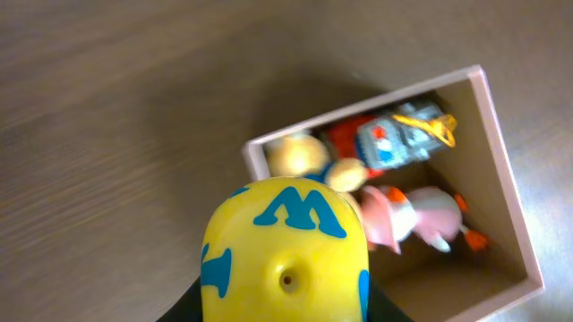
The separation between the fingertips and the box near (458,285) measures 25.6 centimeters.
